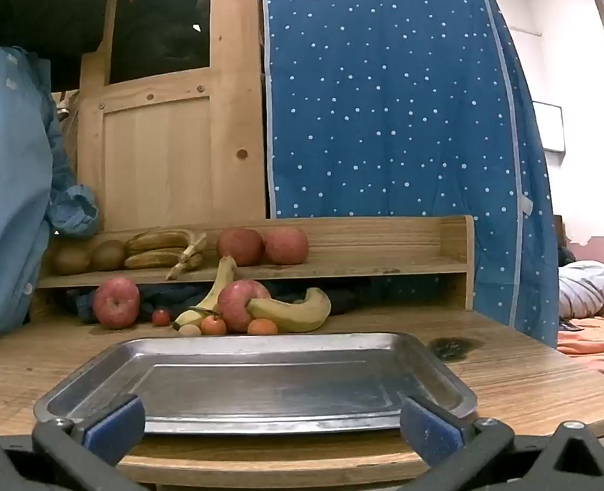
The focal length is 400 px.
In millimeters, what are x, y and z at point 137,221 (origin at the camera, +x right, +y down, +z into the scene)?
(-290, -49, 664)

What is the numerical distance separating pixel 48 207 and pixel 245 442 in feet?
1.89

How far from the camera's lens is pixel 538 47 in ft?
9.69

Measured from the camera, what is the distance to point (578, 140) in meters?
2.73

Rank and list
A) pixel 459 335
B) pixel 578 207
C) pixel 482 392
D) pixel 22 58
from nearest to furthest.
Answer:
1. pixel 482 392
2. pixel 459 335
3. pixel 22 58
4. pixel 578 207

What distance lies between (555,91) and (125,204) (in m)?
3.75

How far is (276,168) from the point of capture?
662 mm

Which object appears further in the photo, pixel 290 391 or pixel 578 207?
pixel 578 207

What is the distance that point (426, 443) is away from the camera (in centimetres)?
10.1

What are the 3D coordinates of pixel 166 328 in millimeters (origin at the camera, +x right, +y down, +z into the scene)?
(-182, 108, 504)

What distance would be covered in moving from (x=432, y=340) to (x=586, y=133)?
3.33 m

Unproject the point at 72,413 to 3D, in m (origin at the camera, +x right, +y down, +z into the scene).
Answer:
(-0.168, 0.118, 0.237)

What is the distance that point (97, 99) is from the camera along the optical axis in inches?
25.33

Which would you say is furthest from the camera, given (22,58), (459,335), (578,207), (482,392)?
(578,207)

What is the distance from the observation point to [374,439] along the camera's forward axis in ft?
0.68

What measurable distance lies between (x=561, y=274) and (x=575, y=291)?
138 millimetres

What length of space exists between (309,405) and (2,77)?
26.93 inches

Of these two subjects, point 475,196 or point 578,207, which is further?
point 578,207

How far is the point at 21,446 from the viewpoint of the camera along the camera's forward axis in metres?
0.06

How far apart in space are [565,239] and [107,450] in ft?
11.92

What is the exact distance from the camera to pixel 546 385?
259 mm

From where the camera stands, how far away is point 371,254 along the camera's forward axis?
25.46 inches

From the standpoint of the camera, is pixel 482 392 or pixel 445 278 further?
pixel 445 278
